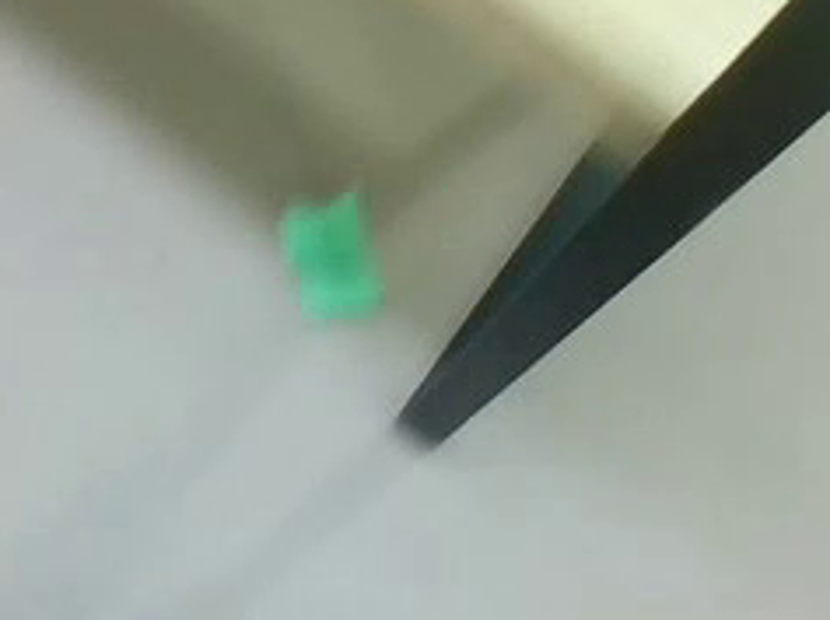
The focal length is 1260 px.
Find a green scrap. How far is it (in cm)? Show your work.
Position in the image: (327, 236)
Edge pixels: (319, 209), (346, 317)
Size in pixels = sqrt((346 - 319)^2 + (317 - 209)^2) = 111 px
Actual size: about 2.7 cm
Distance = focal length * actual size / size in pixels = 1260 * 2.7 / 111 = 30.6 cm
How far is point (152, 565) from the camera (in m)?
0.285
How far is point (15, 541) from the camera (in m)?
0.282
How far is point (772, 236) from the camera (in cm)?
32.0
